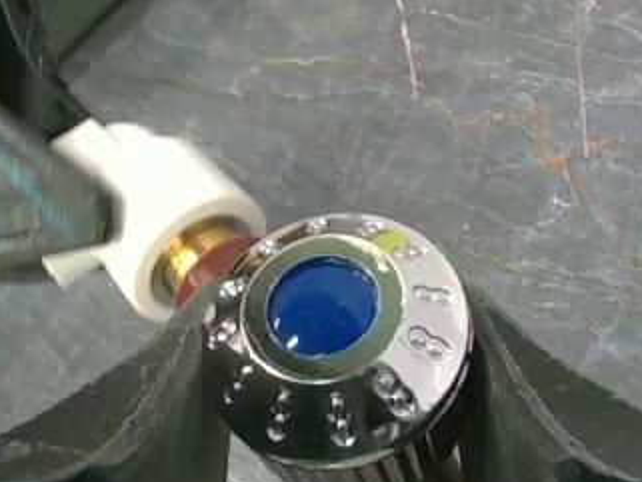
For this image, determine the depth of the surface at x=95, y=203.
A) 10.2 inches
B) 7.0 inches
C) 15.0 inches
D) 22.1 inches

B

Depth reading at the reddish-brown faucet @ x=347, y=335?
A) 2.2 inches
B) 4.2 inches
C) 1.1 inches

B

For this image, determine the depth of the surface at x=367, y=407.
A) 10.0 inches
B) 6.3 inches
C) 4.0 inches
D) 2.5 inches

C

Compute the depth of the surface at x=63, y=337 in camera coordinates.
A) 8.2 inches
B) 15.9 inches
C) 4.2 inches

B

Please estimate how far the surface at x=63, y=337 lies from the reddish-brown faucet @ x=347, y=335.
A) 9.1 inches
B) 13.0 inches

B

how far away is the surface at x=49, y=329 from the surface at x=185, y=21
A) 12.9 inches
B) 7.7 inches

B

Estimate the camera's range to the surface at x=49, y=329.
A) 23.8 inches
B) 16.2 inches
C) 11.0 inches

B

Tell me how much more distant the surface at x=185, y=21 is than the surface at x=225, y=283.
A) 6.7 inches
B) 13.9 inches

B

